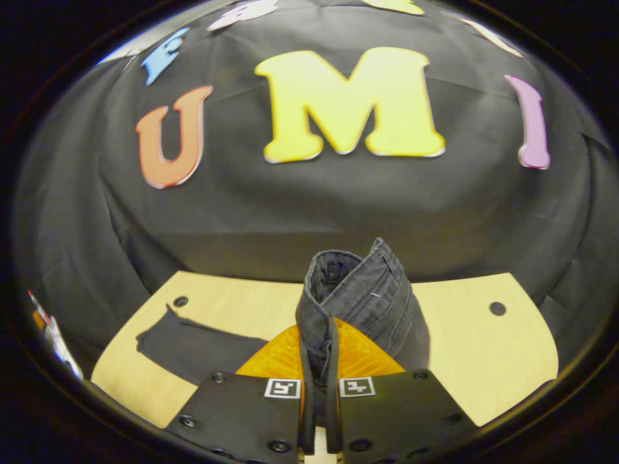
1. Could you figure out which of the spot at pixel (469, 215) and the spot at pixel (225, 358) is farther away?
The spot at pixel (469, 215).
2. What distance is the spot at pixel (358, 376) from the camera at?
6.6 cm.
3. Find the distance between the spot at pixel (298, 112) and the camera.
33.8 cm.
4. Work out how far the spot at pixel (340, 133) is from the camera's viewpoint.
34.4 cm.
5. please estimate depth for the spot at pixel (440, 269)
47.0 cm.
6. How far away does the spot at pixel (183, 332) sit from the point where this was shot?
36.1 cm.
